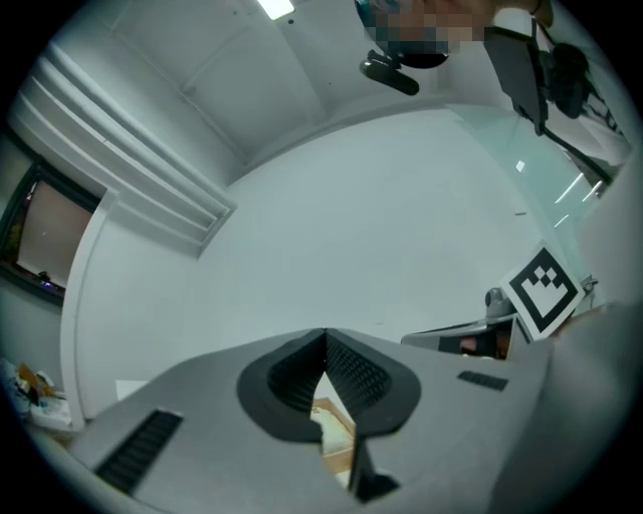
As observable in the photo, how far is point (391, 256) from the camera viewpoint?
574 mm

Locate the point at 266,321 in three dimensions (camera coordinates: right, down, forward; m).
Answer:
(-0.275, 0.326, 0.684)

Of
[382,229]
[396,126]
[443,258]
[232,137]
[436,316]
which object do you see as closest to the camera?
[436,316]

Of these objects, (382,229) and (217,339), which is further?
(217,339)

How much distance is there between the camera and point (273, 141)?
1.86 m

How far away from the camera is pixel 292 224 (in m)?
0.86

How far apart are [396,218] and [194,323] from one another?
5.014 ft

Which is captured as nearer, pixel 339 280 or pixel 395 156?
pixel 339 280

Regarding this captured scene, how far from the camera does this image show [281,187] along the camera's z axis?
1069 millimetres

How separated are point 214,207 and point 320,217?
109.6 cm

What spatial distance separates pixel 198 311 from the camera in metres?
0.94

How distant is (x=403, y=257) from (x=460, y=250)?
0.767 feet

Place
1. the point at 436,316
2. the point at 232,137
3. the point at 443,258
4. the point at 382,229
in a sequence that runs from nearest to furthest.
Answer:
the point at 436,316 < the point at 443,258 < the point at 382,229 < the point at 232,137

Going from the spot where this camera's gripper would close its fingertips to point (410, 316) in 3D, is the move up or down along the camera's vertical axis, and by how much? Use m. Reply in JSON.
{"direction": "down", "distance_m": 0.160}

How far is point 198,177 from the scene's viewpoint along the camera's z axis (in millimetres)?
851

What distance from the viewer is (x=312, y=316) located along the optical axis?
0.61 metres

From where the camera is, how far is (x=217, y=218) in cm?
131.9

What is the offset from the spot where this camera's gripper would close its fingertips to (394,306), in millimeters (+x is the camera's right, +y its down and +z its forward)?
(248, 131, 389)

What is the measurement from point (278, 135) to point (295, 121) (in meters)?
0.31

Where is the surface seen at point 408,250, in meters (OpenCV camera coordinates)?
(0.339, -0.020, 0.554)

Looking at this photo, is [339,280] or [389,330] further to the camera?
[339,280]

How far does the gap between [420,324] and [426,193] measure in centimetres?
58.8

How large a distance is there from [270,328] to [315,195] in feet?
2.56

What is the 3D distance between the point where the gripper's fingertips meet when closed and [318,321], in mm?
528

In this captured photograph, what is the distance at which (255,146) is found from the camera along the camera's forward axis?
1.84 metres

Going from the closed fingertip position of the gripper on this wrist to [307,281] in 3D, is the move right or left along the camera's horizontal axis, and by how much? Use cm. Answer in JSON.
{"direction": "left", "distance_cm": 7.6}

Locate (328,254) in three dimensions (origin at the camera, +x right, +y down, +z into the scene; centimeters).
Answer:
(2.4, -0.5, 69.1)
